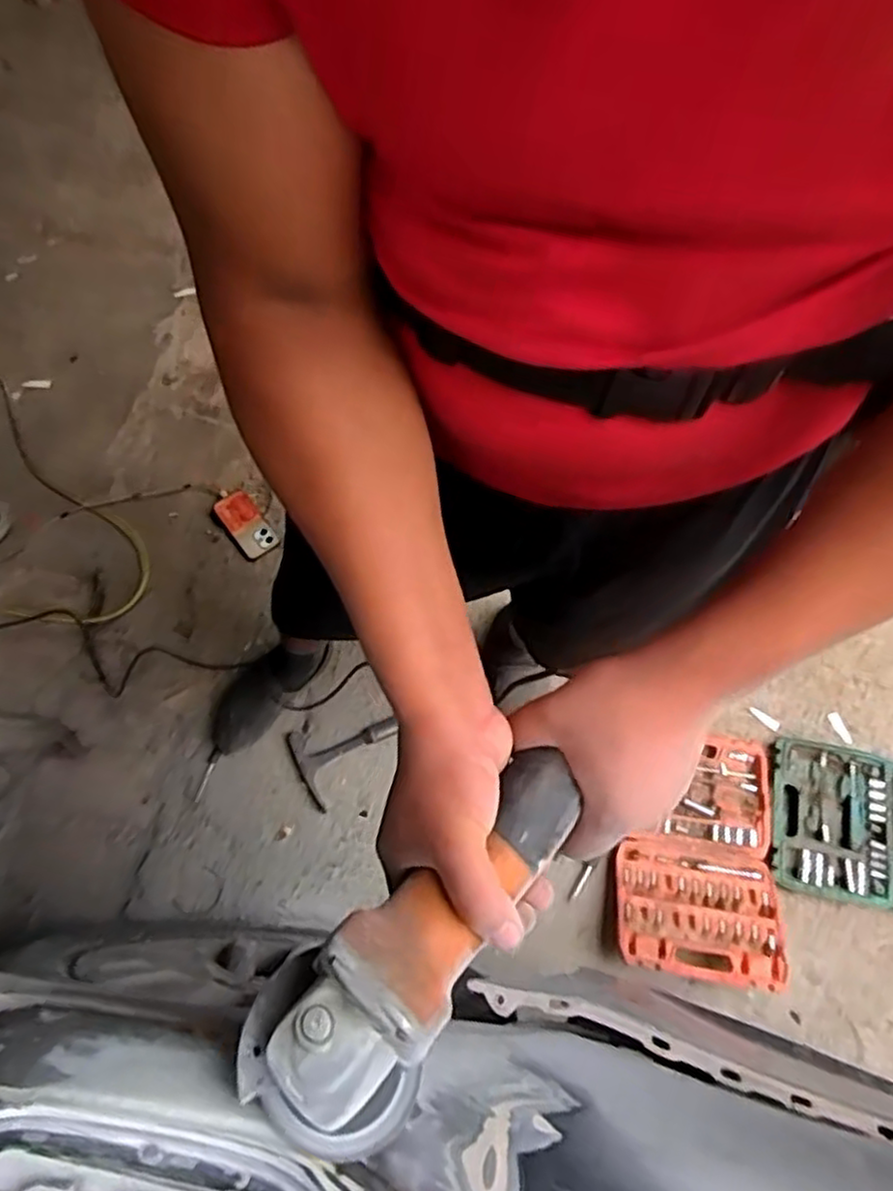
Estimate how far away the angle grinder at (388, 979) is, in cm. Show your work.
Opposite edges: (546, 747), (311, 1154)
Real size ≈ 25.9 cm
Apparent size = √((546 − 311)² + (1154 − 747)²) = 470 px
Focal length ≈ 700 px
Distance = focal length × real size ÷ apparent size = 700 × 25.9 ÷ 470 = 38.6 cm
